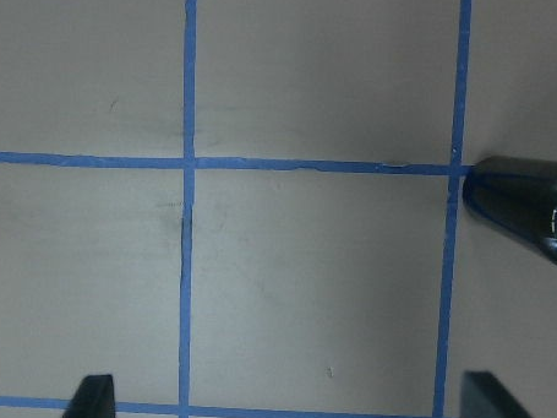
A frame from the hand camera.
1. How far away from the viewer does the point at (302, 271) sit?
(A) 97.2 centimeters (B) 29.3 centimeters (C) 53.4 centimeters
C
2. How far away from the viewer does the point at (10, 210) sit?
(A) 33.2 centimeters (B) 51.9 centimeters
B
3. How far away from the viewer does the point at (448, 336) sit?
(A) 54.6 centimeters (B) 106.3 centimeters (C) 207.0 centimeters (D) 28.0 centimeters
A
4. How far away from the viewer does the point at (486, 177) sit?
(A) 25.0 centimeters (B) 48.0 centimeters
B
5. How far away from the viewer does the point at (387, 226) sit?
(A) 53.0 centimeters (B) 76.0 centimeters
A
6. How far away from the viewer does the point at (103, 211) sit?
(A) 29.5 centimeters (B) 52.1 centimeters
B
